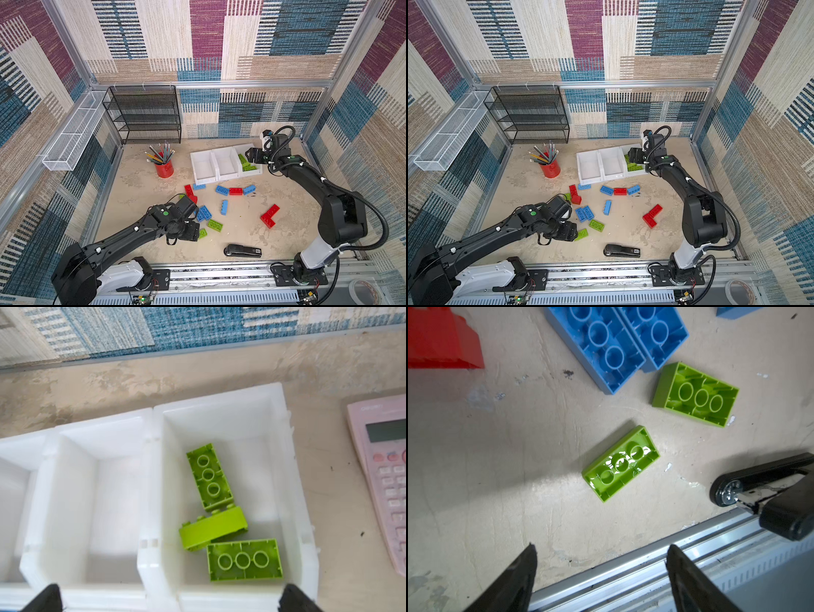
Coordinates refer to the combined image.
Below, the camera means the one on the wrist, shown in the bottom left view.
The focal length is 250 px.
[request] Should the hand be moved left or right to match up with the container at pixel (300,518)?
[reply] right
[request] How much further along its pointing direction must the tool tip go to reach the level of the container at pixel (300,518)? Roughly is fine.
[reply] 3 in
